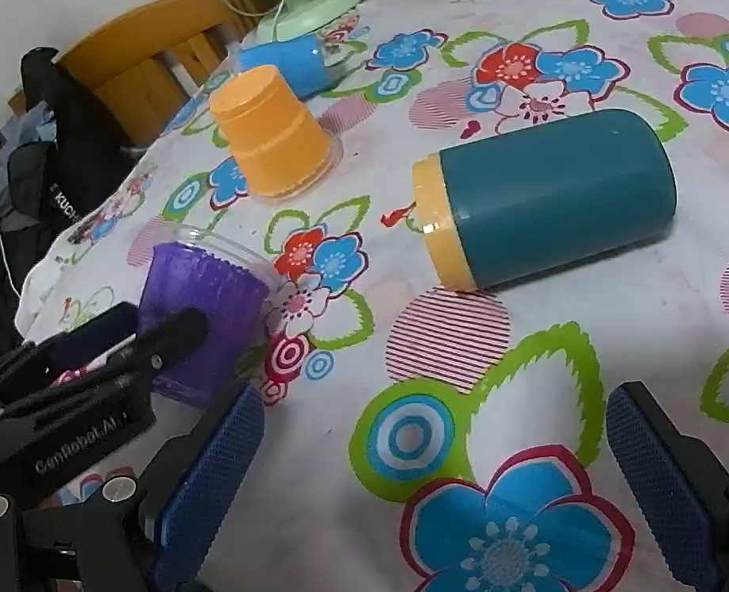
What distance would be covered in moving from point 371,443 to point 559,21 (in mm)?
360

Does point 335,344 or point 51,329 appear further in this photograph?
point 51,329

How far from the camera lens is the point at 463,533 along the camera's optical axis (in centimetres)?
16.5

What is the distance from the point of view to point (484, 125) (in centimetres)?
29.4

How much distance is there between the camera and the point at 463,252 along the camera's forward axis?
0.19m

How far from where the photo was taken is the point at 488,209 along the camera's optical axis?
183mm

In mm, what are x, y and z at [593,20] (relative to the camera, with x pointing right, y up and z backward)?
(183, 227, -323)

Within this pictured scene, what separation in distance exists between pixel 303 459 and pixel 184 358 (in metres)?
0.07

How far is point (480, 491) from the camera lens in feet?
0.56

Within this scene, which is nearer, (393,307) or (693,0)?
(393,307)

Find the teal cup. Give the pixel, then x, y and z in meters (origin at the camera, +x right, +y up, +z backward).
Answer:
(544,195), at (0.069, 0.039, -0.177)

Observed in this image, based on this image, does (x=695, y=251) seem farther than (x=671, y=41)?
No

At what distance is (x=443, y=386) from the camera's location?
20.5cm

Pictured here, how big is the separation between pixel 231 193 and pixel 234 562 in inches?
10.85

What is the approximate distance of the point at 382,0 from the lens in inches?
20.66

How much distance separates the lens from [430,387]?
20.7cm

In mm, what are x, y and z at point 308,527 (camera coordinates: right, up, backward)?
(-26, -99, -192)

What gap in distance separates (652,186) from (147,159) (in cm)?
52.0
